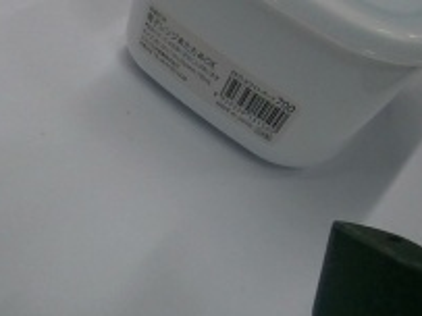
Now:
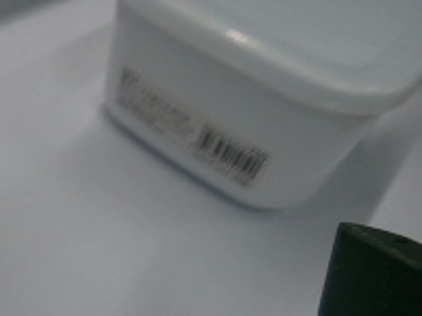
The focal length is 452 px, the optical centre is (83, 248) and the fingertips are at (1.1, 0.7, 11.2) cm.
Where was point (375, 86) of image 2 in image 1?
[420, 34]
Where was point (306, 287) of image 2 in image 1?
[315, 259]
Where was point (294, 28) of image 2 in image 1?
out of view
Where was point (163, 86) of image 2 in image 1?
[191, 27]
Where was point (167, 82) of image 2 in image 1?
[196, 22]
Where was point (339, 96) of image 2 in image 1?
[381, 43]
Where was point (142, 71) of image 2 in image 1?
[170, 11]
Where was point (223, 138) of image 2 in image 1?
[250, 86]
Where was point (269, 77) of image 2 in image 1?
[308, 20]
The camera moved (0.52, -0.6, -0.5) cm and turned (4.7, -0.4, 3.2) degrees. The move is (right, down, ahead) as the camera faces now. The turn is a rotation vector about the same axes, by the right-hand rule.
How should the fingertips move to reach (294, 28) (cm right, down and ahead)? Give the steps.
Same point in image 1: out of view, so can't triangulate
Depth ~ 14.8 cm
Right of the camera = (x - centre x) * depth / focal length = (294 - 83) * 14.8 / 452 = 6.9 cm
Down from the camera = (y - centre y) * depth / focal length = (28 - 248) * 14.8 / 452 = -7.2 cm
From the fingertips = (right, down, depth) - fingertips = (6.9, -7.2, 14.8) - (1.1, 0.7, 11.2) = (5.8, -7.9, 3.6) cm
Between the fingers? no
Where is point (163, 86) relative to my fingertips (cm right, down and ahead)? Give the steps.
Same point in image 1: (191, 27)
Lens distortion: small
Without the rotation = (191, 27) rotated by (-4.7, 0.4, -3.2) degrees = (179, 65)
Parallax in y = 65 - 86 = -21 px
Pixels from centre = 65 - 248 = -183 px
Depth = (focal length * move down - pixels from centre * move ahead) / parallax = (452 * (-0.6) - (-183) * (-0.5)) / (-21) = (-271.2 - 91.5) / (-21) = -362.7 / (-21) = 17.3 cm
Right of the camera = (x - centre x) * depth / focal length = (163 - 83) * 17.3 / 452 = 3.1 cm
Down from the camera = (y - centre y) * depth / focal length = (86 - 248) * 17.3 / 452 = -6.2 cm
From the fingertips = (right, down, depth) - fingertips = (3.1, -6.2, 17.3) - (1.1, 0.7, 11.2) = (2.0, -6.9, 6.1) cm
Between the fingers? no
